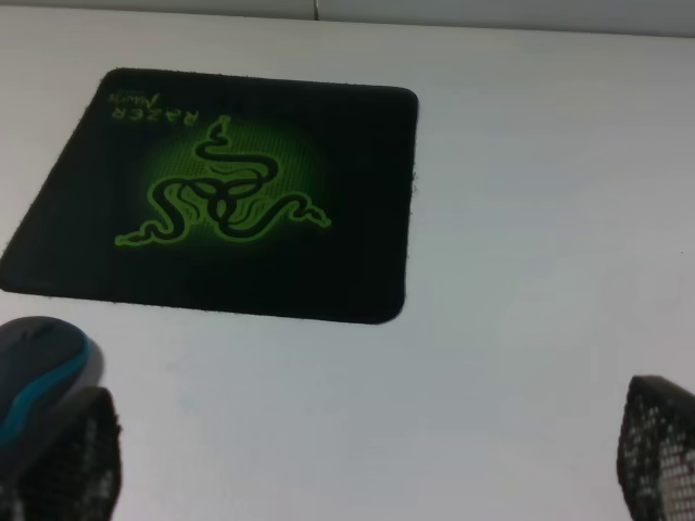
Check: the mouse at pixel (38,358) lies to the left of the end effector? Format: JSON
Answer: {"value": true}
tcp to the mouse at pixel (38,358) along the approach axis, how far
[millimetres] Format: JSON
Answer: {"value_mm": 233}
